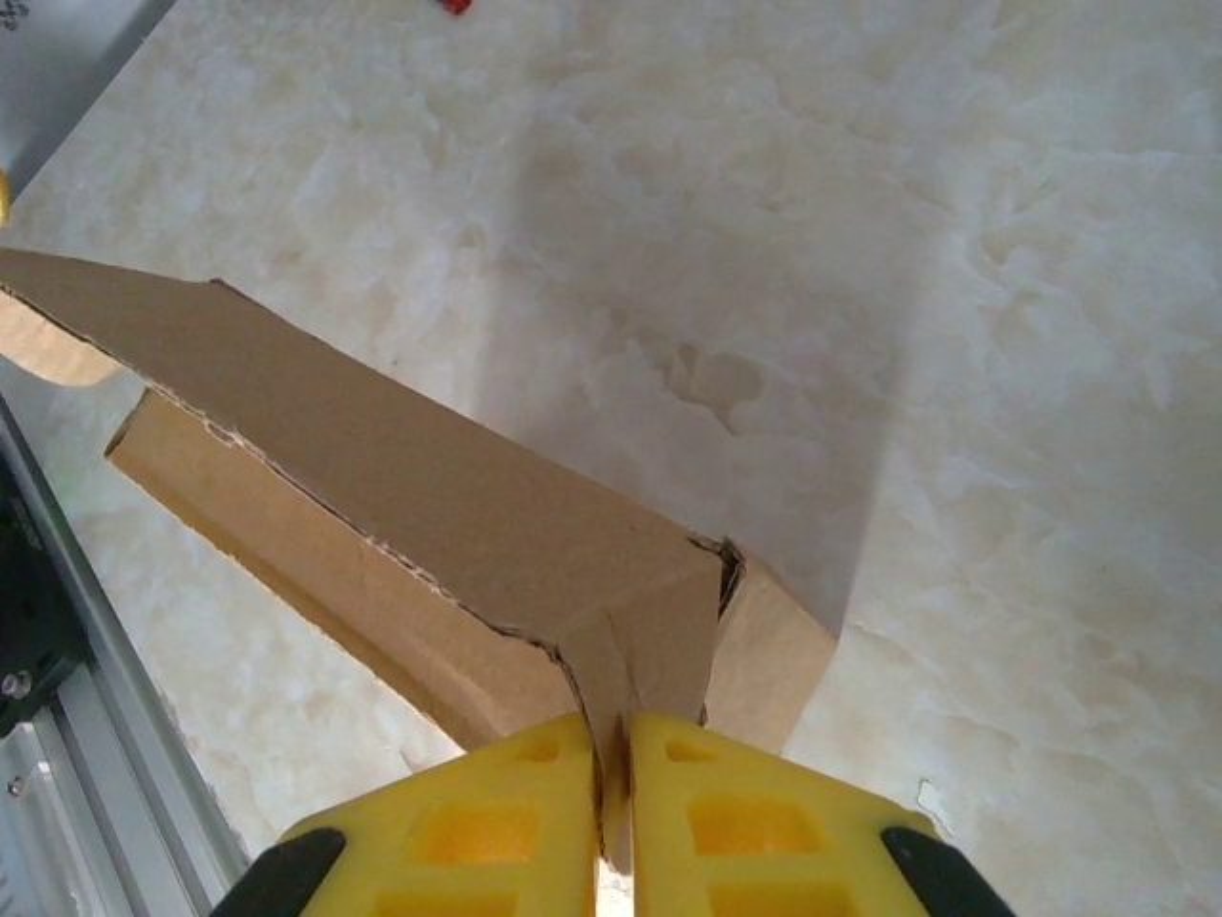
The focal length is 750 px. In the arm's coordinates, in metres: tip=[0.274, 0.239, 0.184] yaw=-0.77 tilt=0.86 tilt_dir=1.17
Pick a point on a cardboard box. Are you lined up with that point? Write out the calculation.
Cardboard box: at (506, 591)
Spot straight below the gripper: (814, 735)
Gap right in the picture ≈ -0.007 m
Gap up in the picture ≈ 0.018 m
Picture right, in the arm's axes = (cos(yaw), sin(yaw)) = (cos(-0.77), sin(-0.77)) = (0.718, -0.696)
Picture up, in the arm's axes = (-sin(yaw), cos(yaw)) = (0.696, 0.718)
Move = gap right × picture right + gap up × picture up = -0.007 × (0.718, -0.696) + 0.018 × (0.696, 0.718) = (0.008, 0.018) m
Goal = tip + move = (0.274, 0.239) + (0.008, 0.018) = (0.282, 0.257) m
Length of the move = √(0.008² + 0.018²) = 0.01970 m
Lined up (within 0.02 m)? 0.01970 < 0.02, so yes
